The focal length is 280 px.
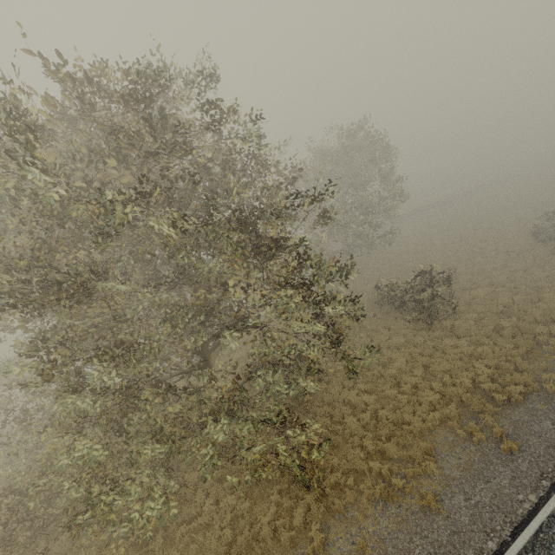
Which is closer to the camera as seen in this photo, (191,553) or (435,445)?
(191,553)

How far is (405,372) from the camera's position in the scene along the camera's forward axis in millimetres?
15234

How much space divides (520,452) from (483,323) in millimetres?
8748

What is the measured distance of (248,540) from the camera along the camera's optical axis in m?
9.67

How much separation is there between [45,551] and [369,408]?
46.4ft

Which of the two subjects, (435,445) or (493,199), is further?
(493,199)

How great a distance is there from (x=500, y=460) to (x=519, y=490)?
99 centimetres

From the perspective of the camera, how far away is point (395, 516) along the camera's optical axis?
9.27 meters

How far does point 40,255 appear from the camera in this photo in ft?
19.5

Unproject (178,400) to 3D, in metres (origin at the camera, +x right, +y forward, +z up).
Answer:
(-3.27, 9.12, -4.03)

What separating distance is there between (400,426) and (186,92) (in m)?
15.1

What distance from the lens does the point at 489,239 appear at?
2866 centimetres

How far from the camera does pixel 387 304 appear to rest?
71.3 ft

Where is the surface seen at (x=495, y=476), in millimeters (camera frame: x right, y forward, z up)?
(7577, 9641, -6914)

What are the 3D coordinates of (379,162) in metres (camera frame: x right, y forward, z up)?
(8.00, 21.78, 9.02)

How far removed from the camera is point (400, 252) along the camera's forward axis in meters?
30.9

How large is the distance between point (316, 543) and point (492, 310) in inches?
663

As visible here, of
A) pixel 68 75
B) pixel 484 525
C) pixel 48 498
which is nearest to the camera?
pixel 68 75

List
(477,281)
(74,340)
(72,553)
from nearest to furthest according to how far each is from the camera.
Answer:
(74,340) → (72,553) → (477,281)

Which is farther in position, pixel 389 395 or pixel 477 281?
pixel 477 281

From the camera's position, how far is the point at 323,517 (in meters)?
9.67
